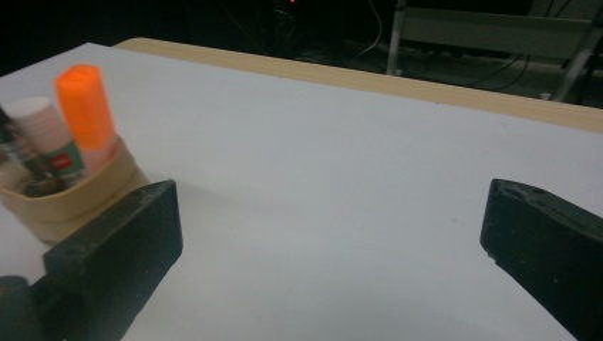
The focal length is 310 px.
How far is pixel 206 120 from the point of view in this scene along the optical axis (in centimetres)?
34.9

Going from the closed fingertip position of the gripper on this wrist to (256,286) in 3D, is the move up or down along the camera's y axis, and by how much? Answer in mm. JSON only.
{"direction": "down", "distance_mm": 69}

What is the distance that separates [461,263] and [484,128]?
16.9 cm

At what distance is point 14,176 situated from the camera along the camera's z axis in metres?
0.17

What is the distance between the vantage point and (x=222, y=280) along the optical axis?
8.04 inches

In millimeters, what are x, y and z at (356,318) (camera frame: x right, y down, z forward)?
(33, 88, 182)

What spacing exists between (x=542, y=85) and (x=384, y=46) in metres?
0.81

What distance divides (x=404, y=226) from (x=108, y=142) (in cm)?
20.3

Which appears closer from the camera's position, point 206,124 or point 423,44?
point 206,124

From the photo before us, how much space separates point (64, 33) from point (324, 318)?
1.36 metres

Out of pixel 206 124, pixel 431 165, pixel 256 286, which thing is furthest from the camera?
pixel 206 124

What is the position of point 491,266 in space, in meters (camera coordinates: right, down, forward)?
(0.124, 0.063, 0.201)

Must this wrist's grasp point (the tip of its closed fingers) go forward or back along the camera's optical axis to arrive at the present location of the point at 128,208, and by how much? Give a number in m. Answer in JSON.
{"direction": "back", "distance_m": 0.041}

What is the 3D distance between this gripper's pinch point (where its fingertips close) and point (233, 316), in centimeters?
12.2

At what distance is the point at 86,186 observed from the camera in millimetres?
170

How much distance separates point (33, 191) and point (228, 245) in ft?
0.40

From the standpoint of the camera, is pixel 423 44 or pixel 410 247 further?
pixel 423 44

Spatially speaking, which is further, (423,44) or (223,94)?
(423,44)

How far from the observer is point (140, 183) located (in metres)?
0.21

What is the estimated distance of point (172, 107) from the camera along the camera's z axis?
14.74 inches

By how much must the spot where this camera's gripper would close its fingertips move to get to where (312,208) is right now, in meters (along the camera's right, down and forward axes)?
(0.000, 0.024, 0.133)

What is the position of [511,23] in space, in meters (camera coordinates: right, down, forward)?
(0.867, -0.605, 1.264)

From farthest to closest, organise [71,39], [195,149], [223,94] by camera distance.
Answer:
[71,39]
[223,94]
[195,149]

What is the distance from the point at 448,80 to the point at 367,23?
520 mm

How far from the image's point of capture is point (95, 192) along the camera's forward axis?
17.6cm

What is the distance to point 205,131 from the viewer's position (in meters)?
0.33

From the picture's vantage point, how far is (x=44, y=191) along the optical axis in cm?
18.1
